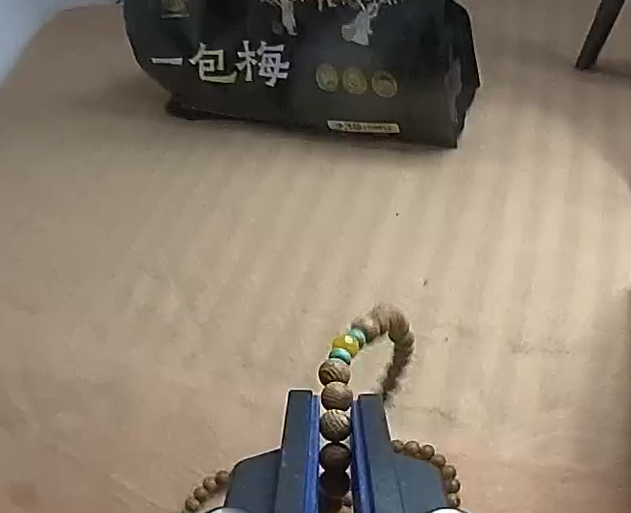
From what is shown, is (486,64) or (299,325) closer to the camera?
(299,325)

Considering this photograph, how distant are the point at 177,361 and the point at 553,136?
25.9 centimetres

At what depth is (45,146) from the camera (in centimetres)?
45.8

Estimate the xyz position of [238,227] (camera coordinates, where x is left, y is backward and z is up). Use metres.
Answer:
(0.046, -0.349, 0.017)

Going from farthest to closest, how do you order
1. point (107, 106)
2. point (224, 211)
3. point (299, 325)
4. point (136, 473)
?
point (107, 106) → point (224, 211) → point (299, 325) → point (136, 473)

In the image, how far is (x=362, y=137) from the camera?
1.237 ft

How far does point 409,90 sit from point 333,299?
127mm

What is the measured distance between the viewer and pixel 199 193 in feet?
1.234

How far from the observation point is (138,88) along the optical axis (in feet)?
1.584

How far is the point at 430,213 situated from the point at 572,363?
11.7 centimetres

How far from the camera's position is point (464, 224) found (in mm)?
314

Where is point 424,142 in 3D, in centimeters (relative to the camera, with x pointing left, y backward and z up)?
(-6.7, -35.8, 7.0)

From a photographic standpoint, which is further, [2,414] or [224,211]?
[224,211]

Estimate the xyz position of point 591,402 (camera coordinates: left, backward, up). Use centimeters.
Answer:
(-12.1, -23.4, -6.4)

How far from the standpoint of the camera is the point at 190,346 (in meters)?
0.302

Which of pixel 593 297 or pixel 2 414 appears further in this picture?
pixel 2 414

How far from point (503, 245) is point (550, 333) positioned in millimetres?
58

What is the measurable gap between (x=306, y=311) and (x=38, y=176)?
0.269m

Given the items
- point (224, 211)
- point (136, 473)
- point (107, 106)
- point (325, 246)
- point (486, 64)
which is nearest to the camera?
point (136, 473)

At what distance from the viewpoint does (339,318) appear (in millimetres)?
293

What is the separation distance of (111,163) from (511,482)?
1.139ft

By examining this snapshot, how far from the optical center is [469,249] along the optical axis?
0.992ft

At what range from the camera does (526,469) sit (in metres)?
0.223
